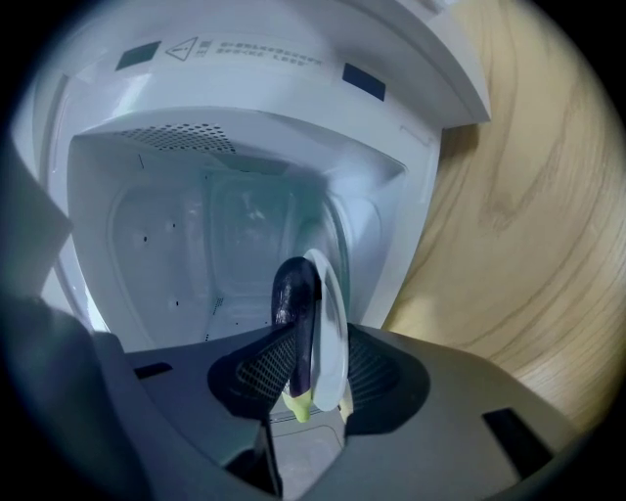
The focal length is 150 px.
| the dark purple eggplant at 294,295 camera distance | 12.0 cm. |
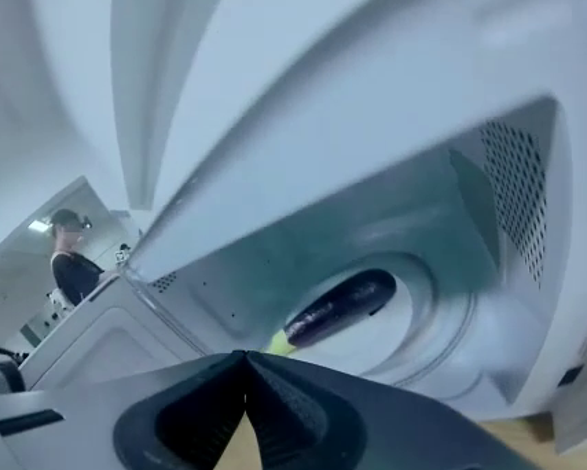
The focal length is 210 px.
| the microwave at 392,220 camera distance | 33.3 cm. |
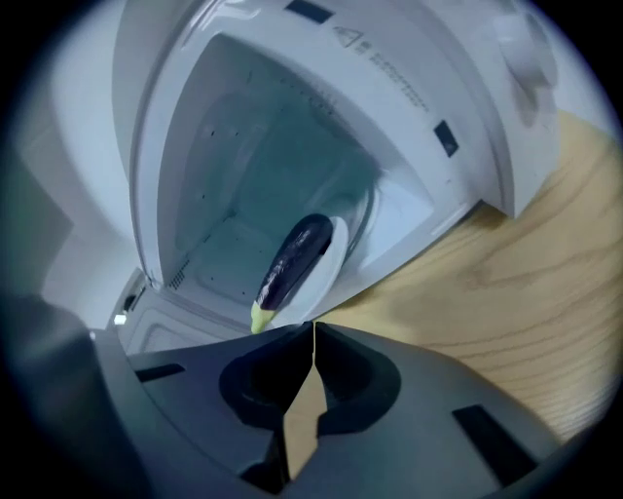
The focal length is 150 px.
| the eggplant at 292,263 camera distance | 15.8 cm. |
